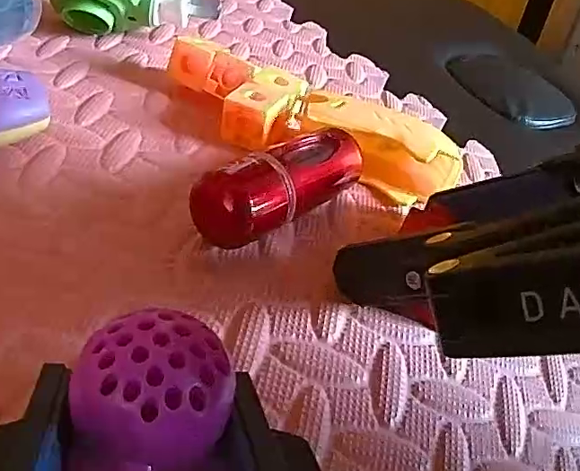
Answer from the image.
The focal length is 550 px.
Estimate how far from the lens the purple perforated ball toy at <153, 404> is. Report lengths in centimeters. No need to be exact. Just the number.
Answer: 9
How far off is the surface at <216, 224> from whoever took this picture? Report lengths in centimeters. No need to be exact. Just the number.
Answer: 16
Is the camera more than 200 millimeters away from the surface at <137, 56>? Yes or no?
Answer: yes
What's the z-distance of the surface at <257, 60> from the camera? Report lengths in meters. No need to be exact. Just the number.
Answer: 0.29
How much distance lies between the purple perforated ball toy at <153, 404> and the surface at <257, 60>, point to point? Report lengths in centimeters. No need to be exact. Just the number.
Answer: 23
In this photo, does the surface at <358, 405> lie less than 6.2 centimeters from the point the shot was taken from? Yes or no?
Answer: no
